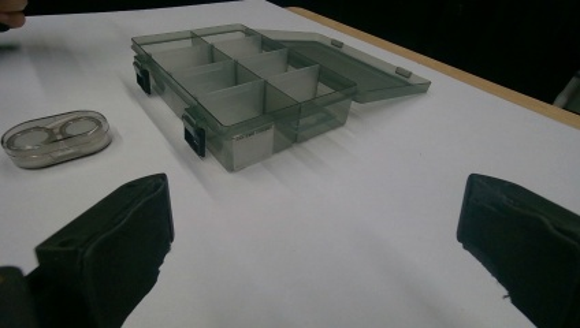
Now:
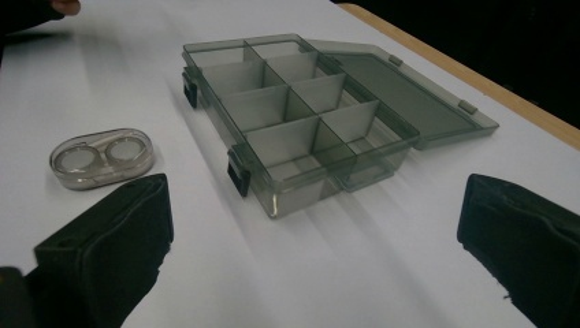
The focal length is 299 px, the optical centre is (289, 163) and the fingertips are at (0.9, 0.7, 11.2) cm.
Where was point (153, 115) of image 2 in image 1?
[108, 103]
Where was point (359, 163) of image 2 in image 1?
[304, 111]
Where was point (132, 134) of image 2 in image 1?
[86, 115]
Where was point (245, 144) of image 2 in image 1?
[197, 105]
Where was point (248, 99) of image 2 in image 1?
[198, 73]
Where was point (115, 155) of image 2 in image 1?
[69, 132]
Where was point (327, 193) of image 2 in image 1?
[280, 146]
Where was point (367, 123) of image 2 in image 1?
[312, 88]
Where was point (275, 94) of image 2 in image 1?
[223, 68]
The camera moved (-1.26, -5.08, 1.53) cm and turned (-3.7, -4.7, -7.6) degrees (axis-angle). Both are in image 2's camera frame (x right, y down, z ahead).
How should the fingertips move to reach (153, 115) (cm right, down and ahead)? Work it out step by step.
Same point in image 1: (108, 103)
Lens distortion: small
Without the rotation = (108, 103) rotated by (3.7, 4.7, 7.6) degrees = (148, 64)
Shift in y = 64 − 115 = -51 px
Pixels from centre = 64 − 163 = -99 px
Depth = (focal length × move down − pixels from centre × move ahead) ÷ shift = (299 × (-5.08) − (-99) × 1.53) ÷ (-51) = (-1518.92 − (-151.47)) ÷ (-51) = -1367.45 ÷ (-51) = 26.8 cm
Right of the camera = (x − centre x) × depth ÷ focal length = (153 − 289) × 26.8 ÷ 299 = -12.2 cm
Down from the camera = (y − centre y) × depth ÷ focal length = (115 − 163) × 26.8 ÷ 299 = -4.3 cm
Offset = (right, down, depth) − fingertips = (-12.2, -4.3, 26.8) − (0.9, 0.7, 11.2) = (-13.1, -5.0, 15.6) cm
Is that point where the fingertips would close? no
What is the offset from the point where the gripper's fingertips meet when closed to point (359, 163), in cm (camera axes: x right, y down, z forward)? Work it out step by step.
Same point in image 1: (304, 111)
Lens distortion: small
Without the rotation = (304, 111) rotated by (3.7, 4.7, 7.6) degrees = (337, 95)
Shift in y = 95 − 163 = -68 px
Pixels from centre = 95 − 163 = -68 px
Depth = (focal length × move down − pixels from centre × move ahead) ÷ shift = (299 × (-5.08) − (-68) × 1.53) ÷ (-68) = (-1518.92 − (-104.04)) ÷ (-68) = -1414.88 ÷ (-68) = 20.8 cm
Right of the camera = (x − centre x) × depth ÷ focal length = (359 − 289) × 20.8 ÷ 299 = 4.9 cm
Down from the camera = (y − centre y) × depth ÷ focal length = (163 − 163) × 20.8 ÷ 299 = 0.0 cm
Offset = (right, down, depth) − fingertips = (4.9, 0.0, 20.8) − (0.9, 0.7, 11.2) = (4.0, -0.7, 9.6) cm
Is that point where the fingertips would close? no
